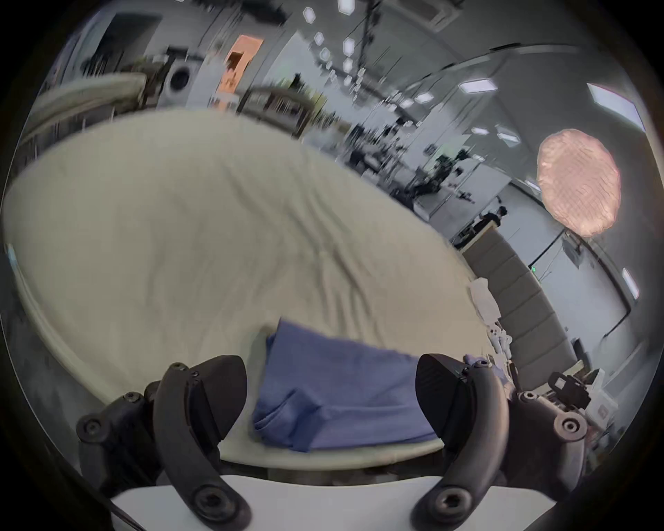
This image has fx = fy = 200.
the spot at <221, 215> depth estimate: 265mm.
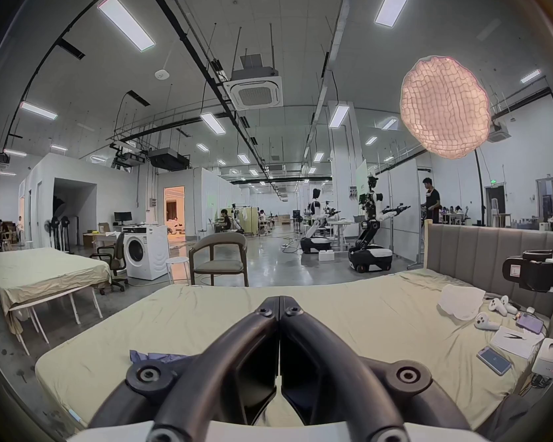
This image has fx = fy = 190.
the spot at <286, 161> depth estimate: 8747mm.
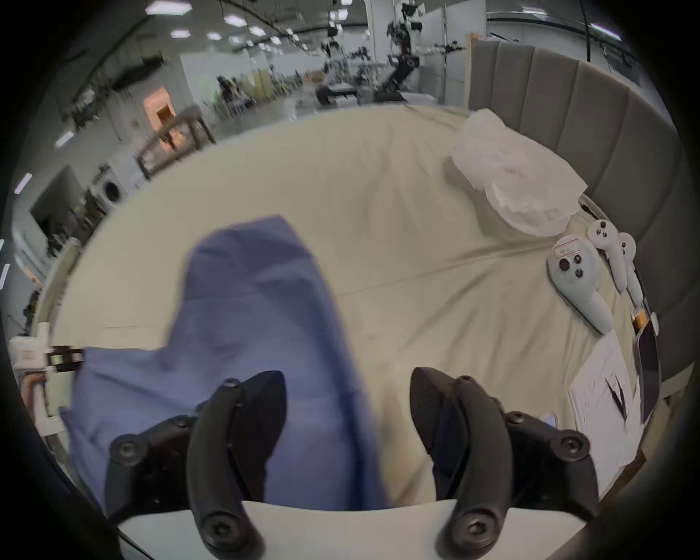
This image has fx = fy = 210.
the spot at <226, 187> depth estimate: 320mm.
